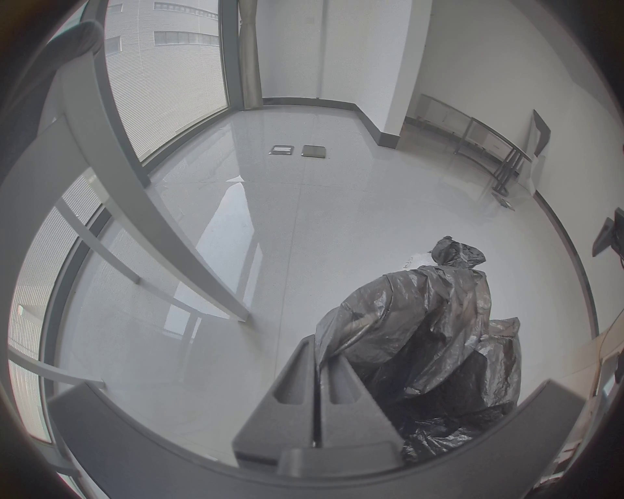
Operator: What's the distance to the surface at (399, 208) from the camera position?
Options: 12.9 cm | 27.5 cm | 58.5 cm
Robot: 58.5 cm
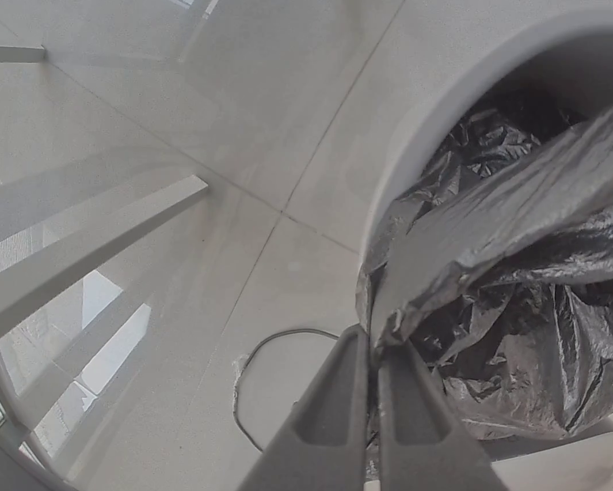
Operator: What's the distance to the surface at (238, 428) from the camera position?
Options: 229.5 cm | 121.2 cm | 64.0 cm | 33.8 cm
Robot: 64.0 cm
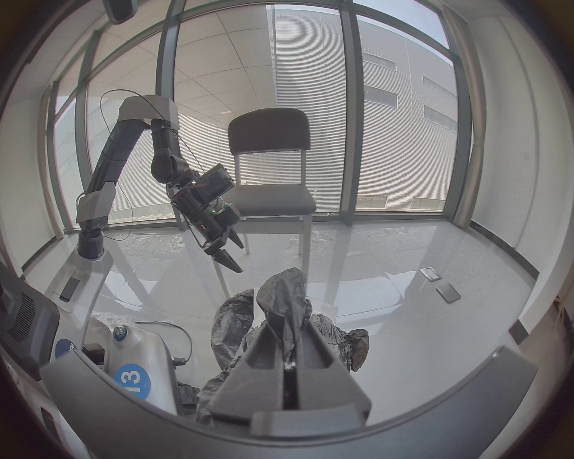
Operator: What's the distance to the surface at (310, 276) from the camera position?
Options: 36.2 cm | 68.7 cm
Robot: 68.7 cm
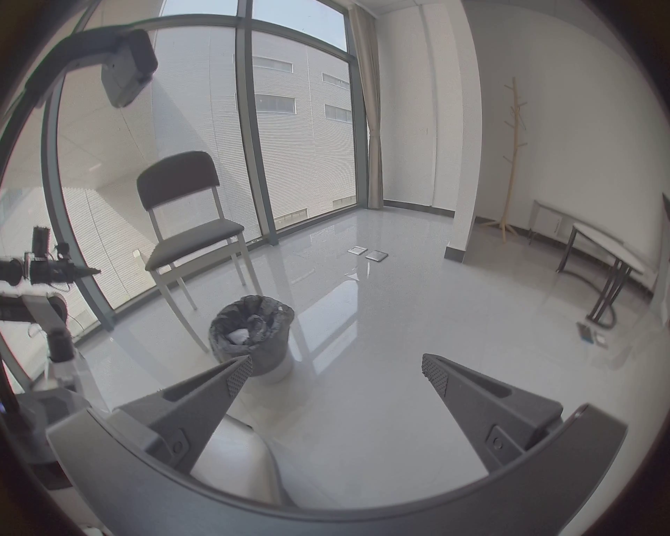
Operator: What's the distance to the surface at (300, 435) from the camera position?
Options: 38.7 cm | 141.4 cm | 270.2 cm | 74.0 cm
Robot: 38.7 cm
